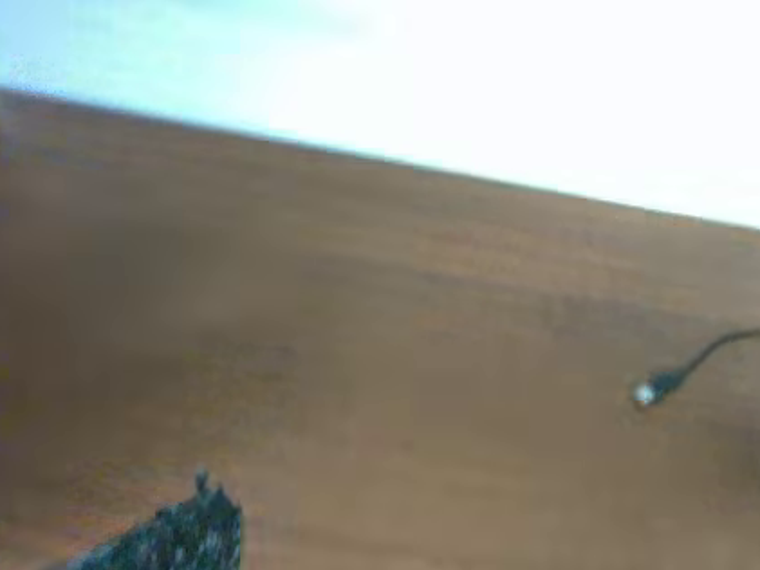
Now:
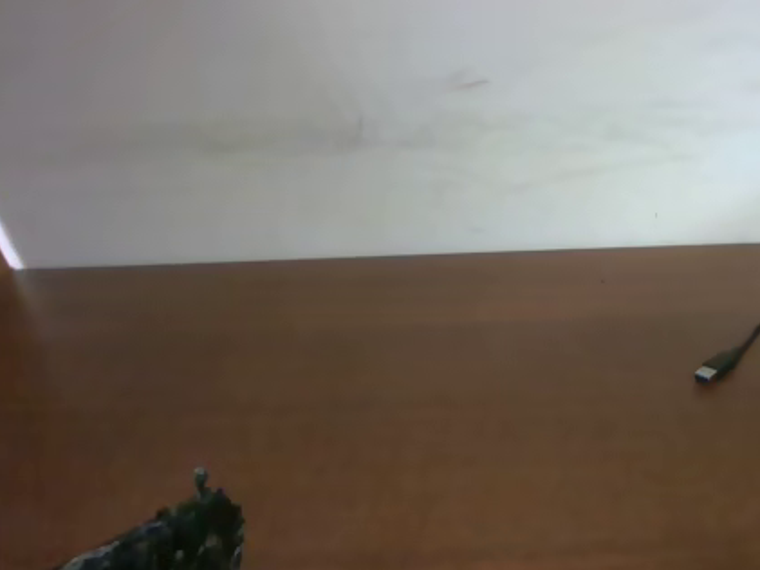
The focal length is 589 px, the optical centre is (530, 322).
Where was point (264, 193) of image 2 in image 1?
[252, 65]
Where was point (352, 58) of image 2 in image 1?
out of view
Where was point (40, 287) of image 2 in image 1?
[10, 120]
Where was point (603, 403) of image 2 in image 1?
[543, 404]
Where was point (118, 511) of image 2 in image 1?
[88, 437]
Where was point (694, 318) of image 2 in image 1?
[659, 315]
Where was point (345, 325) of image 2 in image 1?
[320, 248]
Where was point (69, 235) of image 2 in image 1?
[38, 61]
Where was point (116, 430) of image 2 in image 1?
[88, 340]
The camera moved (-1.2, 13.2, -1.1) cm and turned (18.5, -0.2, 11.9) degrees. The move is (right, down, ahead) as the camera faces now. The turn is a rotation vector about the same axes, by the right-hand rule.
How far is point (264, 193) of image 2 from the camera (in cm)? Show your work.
Same point in image 1: (252, 65)
Lens distortion: small
With the camera's turn undone = (252, 65) rotated by (-18.5, 0.2, -11.9) degrees = (248, 325)
Shift in y = 325 - 193 = 132 px
Pixels from centre = 325 - 322 = 3 px
Depth = (focal length * move down - pixels from centre * move ahead) / shift = (589 * 13.2 - 3 * (-1.1)) / 132 = (7774.8 - (-3.3)) / 132 = 7778.1 / 132 = 58.9 cm
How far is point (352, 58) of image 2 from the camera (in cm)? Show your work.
Same point in image 1: out of view, so can't triangulate
Depth ≈ 53.5 cm
